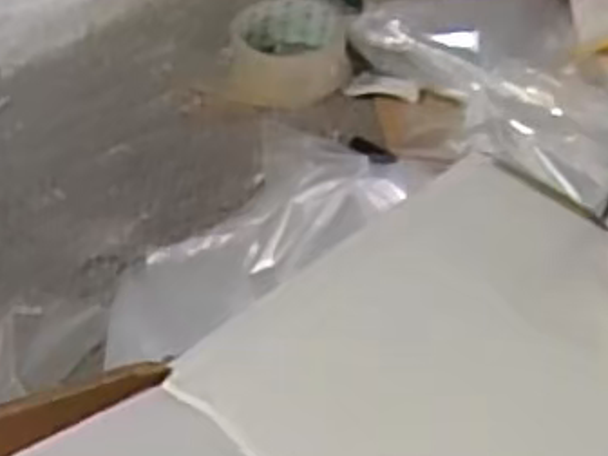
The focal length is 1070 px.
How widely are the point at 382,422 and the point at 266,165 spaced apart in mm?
486

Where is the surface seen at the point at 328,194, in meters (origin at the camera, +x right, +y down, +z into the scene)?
(0.015, -0.021, 0.683)

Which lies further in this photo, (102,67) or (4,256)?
(102,67)

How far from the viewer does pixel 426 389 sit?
1.143 ft

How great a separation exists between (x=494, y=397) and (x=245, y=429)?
8.2cm

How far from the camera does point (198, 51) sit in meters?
0.93

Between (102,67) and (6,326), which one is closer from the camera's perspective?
(6,326)

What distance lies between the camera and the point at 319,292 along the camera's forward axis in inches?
14.88

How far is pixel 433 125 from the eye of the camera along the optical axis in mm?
837

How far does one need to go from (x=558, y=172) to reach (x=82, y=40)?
437 millimetres

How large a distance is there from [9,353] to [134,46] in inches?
15.80

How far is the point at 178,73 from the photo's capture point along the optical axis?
905mm

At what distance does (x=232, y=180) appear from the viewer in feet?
2.62

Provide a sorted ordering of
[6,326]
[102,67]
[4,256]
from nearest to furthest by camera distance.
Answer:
[6,326] → [4,256] → [102,67]

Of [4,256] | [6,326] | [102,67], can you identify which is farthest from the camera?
[102,67]

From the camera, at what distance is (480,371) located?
1.160 feet

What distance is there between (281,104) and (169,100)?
0.09 meters

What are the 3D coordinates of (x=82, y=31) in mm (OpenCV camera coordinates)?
(-197, -174, 966)

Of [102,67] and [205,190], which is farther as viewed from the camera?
[102,67]

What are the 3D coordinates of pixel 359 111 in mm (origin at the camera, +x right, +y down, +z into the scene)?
(43, -91, 852)

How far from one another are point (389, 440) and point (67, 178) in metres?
0.52

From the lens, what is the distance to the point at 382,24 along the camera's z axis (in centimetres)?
86.1

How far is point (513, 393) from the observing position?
34.8 centimetres
